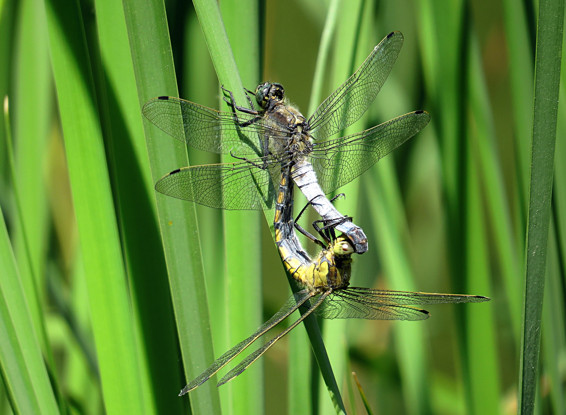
Between the yellow and black dragonfly at pixel column 324, row 289 and the point at column 26, row 75, the greater distance from the camera belongs to the point at column 26, row 75.
From where the picture was taken, the point at column 113, row 92 is about 9.3 cm away.
The point at column 131, row 99 sits 9.4 cm from the camera.
The point at column 540, row 140 lies at roughly 7.9 cm from the camera.
The point at column 26, row 75 and the yellow and black dragonfly at pixel column 324, row 289 are 10.8 cm apart.
